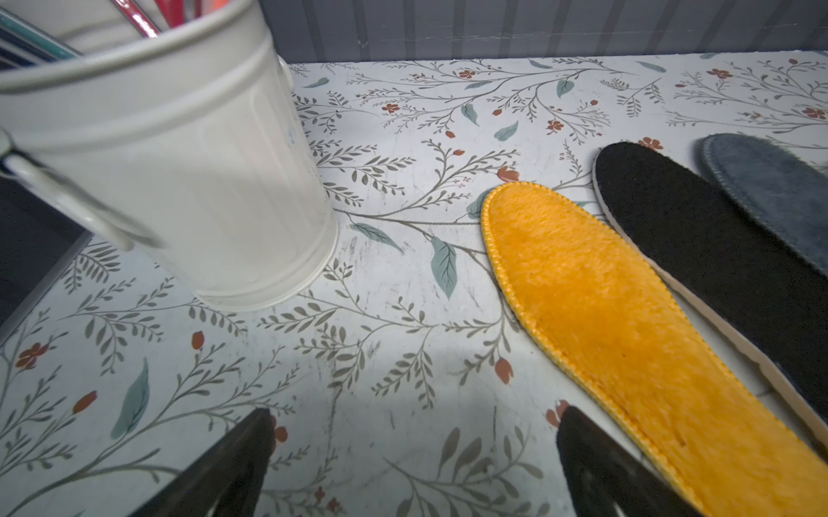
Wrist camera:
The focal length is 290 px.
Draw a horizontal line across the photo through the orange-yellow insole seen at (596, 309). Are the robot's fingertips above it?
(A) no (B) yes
(A) no
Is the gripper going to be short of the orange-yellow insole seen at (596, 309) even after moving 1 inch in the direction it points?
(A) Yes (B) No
(A) Yes
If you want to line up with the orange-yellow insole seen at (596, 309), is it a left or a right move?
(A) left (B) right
(B) right
